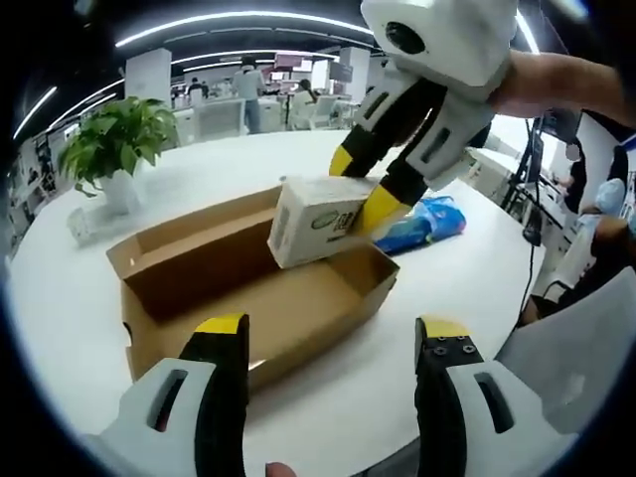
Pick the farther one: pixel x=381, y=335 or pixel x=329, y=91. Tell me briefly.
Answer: I think pixel x=329, y=91.
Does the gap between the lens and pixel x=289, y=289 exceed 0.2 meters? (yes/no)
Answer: yes
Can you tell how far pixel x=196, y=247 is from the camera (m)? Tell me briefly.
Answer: Somewhere near 0.21 meters.
